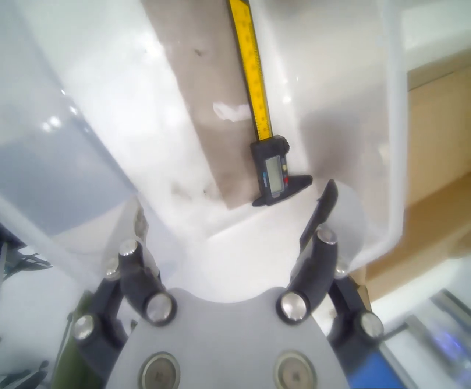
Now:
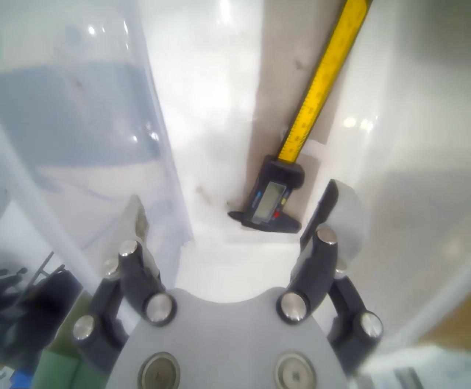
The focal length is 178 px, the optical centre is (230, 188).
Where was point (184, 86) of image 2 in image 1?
[109, 109]
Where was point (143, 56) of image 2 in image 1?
[67, 98]
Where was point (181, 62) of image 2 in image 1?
[99, 91]
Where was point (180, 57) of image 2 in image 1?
[97, 87]
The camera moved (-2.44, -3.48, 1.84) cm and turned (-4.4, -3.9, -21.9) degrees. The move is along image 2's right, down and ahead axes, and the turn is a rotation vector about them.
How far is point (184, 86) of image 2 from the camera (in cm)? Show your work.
Match in image 1: (109, 109)
Lens distortion: small
Corrected for the turn = (109, 109) rotated by (4.4, 3.9, 21.9) degrees = (161, 57)
Parallax in y = 57 − 86 = -29 px
Pixels from centre = 57 − 188 = -131 px
Depth = (focal length × move down − pixels from centre × move ahead) ÷ parallax = (178 × (-3.48) − (-131) × 1.84) ÷ (-29) = (-619.44 − (-241.04)) ÷ (-29) = -378.4 ÷ (-29) = 13.0 cm
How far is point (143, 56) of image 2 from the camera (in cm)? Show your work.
Match in image 1: (67, 98)
Lens distortion: too large to triangulate
Depth by eye ≈ 11.6 cm
